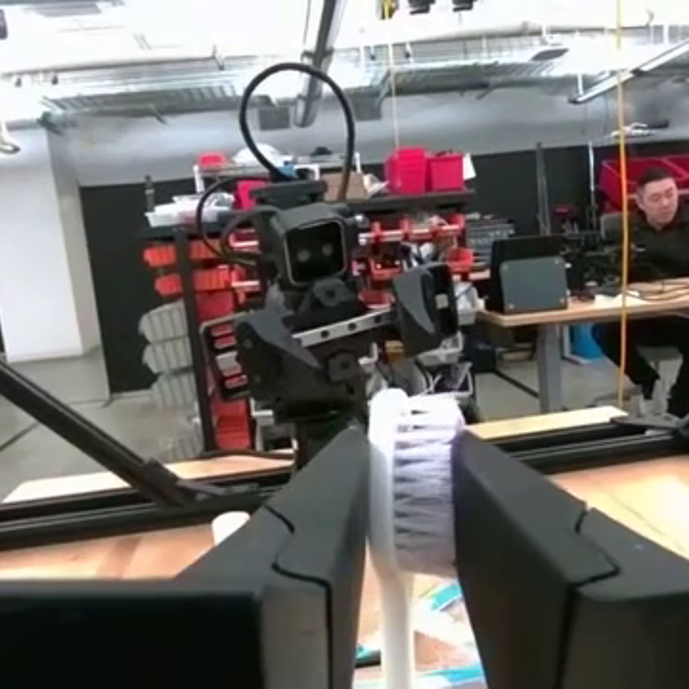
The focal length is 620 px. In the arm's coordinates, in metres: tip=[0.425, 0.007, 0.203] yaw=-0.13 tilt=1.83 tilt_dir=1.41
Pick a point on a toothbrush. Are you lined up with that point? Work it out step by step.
Toothbrush: pixel (412, 487)
Going straight down, the gripper lands at: (405, 450)
Gap right in the picture ≈ 0.000 m
Gap up in the picture ≈ -0.013 m
Picture right, in the arm's axes = (cos(yaw), sin(yaw)) = (cos(-0.13), sin(-0.13)) = (0.992, -0.130)
Picture up, in the arm's axes = (-sin(yaw), cos(yaw)) = (0.130, 0.992)
Move = gap right × picture right + gap up × picture up = 0.000 × (0.992, -0.130) + (-0.013) × (0.130, 0.992) = (-0.002, -0.013) m
New position = tip + move = (0.425, 0.007) + (-0.002, -0.013) = (0.423, -0.006) m
Length of the move = √((-0.002)² + (-0.013)²) = 0.013 m
Lined up (within 0.02 m)? 0.013 < 0.02, so yes
